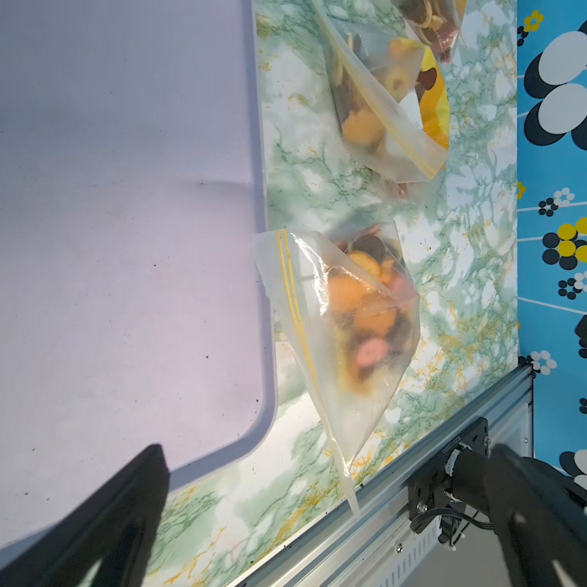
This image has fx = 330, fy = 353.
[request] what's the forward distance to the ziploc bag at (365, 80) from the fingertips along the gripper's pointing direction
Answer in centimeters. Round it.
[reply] ~23 centimeters
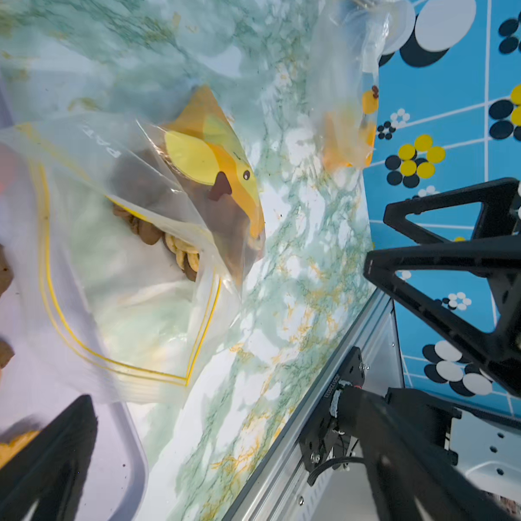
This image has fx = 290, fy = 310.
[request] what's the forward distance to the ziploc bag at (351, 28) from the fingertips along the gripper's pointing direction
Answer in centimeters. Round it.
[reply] ~39 centimeters
